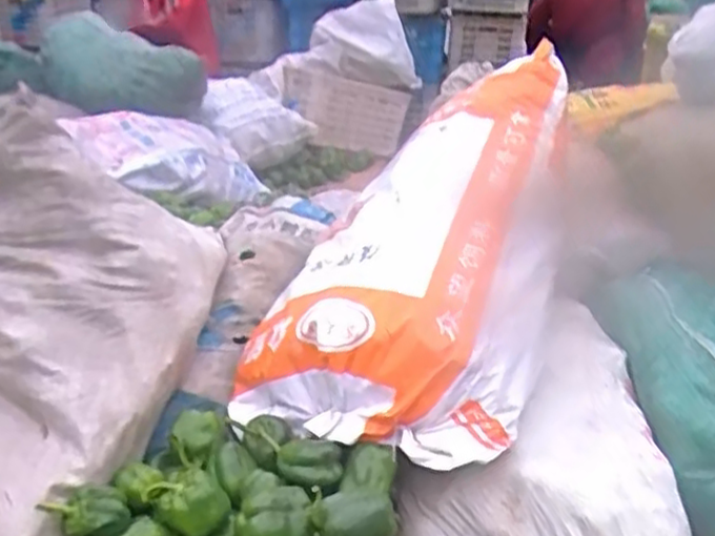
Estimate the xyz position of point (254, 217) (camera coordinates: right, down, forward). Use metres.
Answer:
(-0.208, -0.103, 1.515)

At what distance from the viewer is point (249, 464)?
101.4 centimetres

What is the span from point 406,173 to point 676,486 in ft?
2.067

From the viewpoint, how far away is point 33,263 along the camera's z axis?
3.372 feet

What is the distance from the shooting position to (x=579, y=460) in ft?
3.447

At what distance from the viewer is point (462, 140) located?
1.360 m

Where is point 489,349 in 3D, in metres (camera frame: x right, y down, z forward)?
(0.179, 0.111, 1.016)

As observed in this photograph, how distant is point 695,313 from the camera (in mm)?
1270

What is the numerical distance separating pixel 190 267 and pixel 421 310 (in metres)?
0.348

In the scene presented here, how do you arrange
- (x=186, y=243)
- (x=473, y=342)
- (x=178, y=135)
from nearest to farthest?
1. (x=473, y=342)
2. (x=186, y=243)
3. (x=178, y=135)

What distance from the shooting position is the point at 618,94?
7.913 ft

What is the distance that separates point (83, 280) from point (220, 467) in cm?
31.6

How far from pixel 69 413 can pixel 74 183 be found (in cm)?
32.9

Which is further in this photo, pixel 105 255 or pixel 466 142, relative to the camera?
pixel 466 142

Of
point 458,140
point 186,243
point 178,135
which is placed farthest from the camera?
point 178,135

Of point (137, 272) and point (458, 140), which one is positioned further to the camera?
point (458, 140)

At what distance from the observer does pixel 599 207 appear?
57.36 inches

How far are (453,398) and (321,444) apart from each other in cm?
18.8

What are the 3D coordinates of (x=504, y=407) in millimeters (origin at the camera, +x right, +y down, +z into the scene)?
(200, 190, 1021)

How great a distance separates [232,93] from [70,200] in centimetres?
185.2

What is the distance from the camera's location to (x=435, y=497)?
1035 millimetres

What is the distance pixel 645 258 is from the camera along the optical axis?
1.416 metres

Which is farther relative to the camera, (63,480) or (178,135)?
(178,135)
